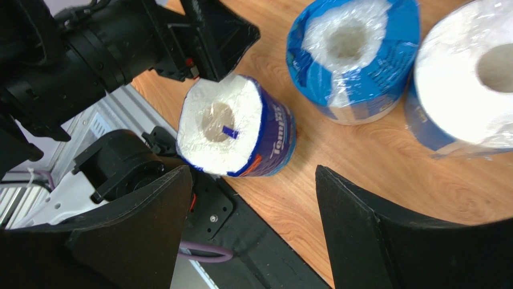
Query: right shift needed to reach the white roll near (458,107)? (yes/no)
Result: Yes
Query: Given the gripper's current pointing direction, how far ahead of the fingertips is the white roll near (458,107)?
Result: Close to 52mm.
